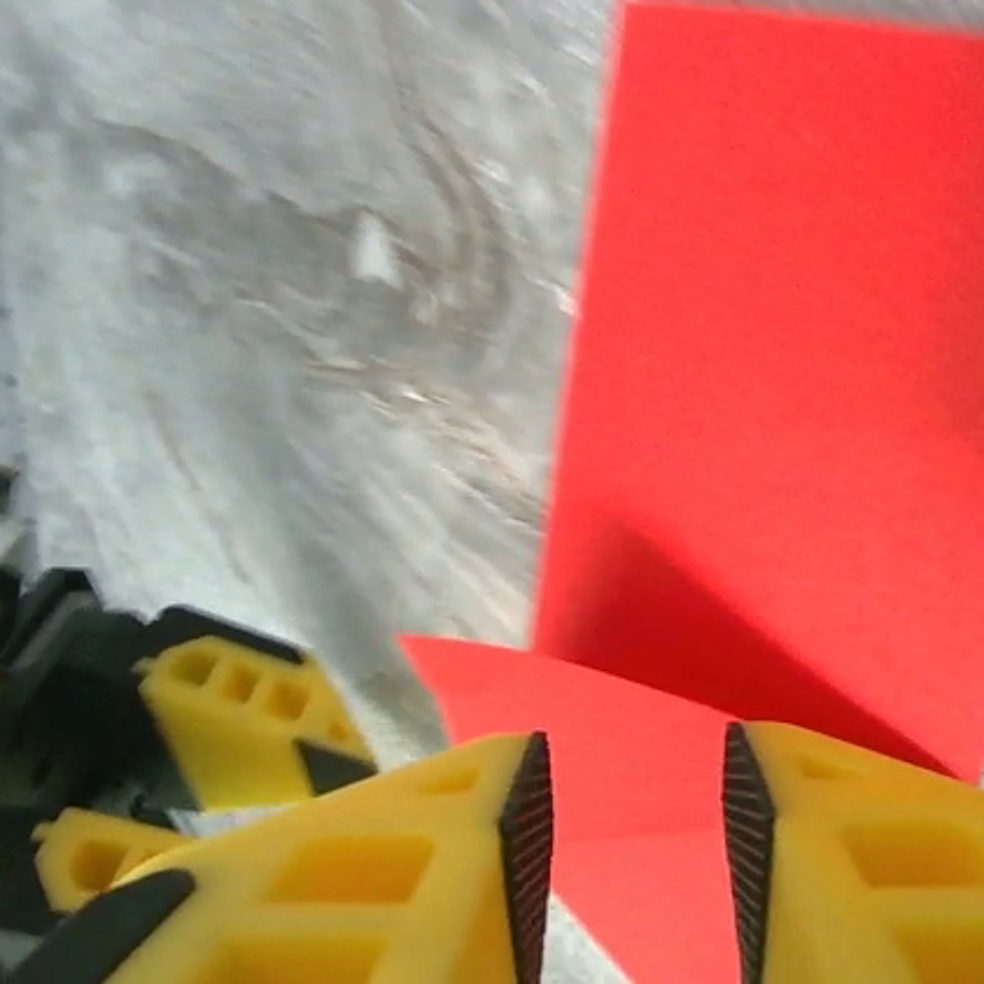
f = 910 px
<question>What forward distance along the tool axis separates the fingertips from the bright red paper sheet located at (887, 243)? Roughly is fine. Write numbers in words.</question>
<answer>Five centimetres</answer>
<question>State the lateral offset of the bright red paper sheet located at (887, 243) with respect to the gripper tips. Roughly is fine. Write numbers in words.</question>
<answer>Three centimetres right</answer>
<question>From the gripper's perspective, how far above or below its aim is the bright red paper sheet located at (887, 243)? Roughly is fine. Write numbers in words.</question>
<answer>Four centimetres up</answer>
